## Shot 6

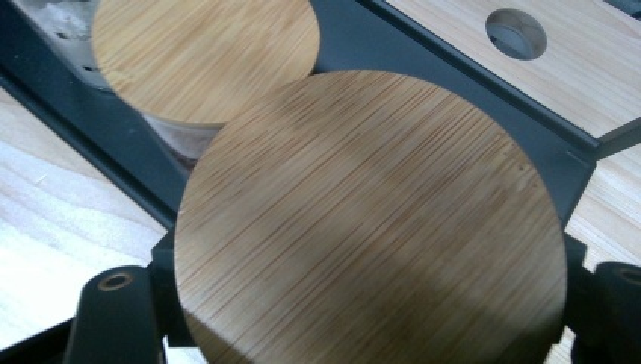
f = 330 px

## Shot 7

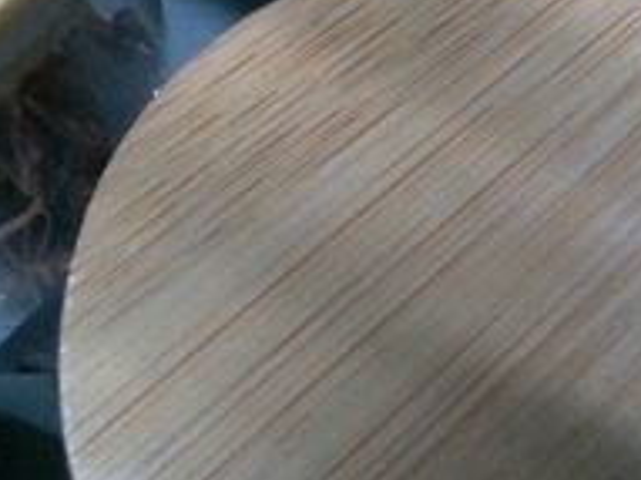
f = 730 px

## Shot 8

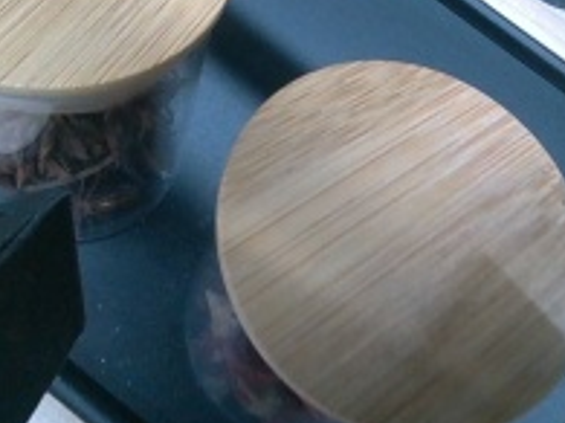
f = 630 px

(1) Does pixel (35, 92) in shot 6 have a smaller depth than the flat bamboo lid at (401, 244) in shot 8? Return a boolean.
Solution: False
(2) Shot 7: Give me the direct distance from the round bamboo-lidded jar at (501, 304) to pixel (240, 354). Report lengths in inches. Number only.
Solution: 0.7
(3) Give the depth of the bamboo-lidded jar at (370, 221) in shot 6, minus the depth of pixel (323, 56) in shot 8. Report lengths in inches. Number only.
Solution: -6.6
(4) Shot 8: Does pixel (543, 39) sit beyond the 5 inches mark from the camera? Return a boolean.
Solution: True
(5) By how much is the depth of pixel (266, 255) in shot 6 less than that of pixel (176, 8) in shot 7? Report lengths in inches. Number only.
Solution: 4.4
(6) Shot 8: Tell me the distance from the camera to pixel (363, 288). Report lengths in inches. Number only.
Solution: 4.0
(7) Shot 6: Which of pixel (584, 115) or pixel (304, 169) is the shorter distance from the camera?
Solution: pixel (304, 169)
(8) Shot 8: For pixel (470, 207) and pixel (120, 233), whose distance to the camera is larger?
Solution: pixel (120, 233)
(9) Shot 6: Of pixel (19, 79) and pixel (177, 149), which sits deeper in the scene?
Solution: pixel (19, 79)
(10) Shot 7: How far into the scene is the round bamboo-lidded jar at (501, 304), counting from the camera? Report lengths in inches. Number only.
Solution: 2.0
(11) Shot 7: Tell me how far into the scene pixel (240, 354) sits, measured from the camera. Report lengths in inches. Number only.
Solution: 2.0
